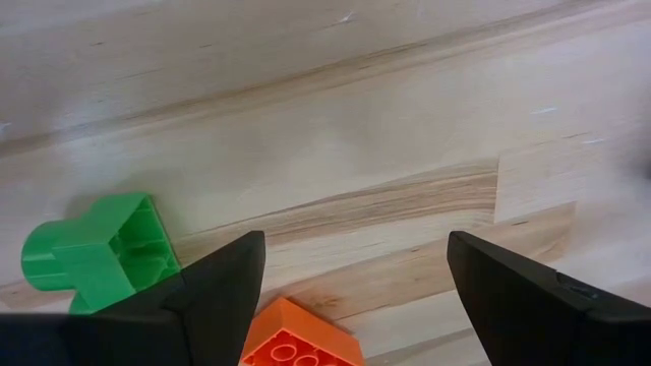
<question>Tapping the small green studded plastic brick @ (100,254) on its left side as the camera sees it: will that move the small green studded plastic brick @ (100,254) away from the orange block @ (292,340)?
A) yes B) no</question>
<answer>B</answer>
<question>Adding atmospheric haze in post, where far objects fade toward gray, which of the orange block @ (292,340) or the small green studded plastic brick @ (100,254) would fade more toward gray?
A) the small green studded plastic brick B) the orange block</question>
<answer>B</answer>
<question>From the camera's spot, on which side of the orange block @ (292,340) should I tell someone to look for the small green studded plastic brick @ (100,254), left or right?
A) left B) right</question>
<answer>A</answer>
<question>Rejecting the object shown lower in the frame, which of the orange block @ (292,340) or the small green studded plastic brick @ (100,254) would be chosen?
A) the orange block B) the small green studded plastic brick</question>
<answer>B</answer>
